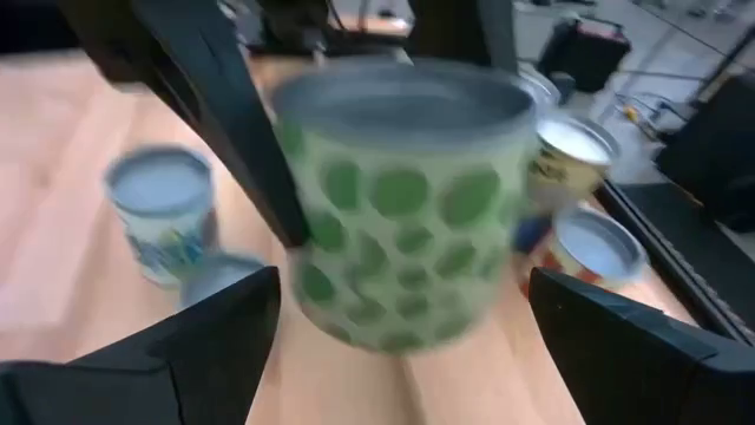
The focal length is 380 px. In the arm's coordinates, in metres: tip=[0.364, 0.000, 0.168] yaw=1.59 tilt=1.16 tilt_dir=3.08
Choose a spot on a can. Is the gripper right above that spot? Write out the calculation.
Can: at (406, 236)
Where the gripper would land: below the picture
Offset right in the picture ≈ -0.010 m
Offset up in the picture ≈ -0.016 m (measured in the arm's xy plane; from this camera angle, the point appears above the landing spot)
Picture right, in the arm's axes = (cos(yaw), sin(yaw)) = (cos(1.59), sin(1.59)) = (-0.019, 1.000)
Picture up, in the arm's axes = (-sin(yaw), cos(yaw)) = (-1.000, -0.019)
Move = offset right × picture right + offset up × picture up = -0.010 × (-0.019, 1.000) + (-0.016) × (-1.000, -0.019) = (0.016, -0.010) m
Target = tip + move = (0.364, 0.000) + (0.016, -0.010) = (0.380, -0.010) m
Length of the move = √(0.016² + (-0.010)²) = 0.019 m
Lined up (within 0.02 m)? 0.019 < 0.02, so yes
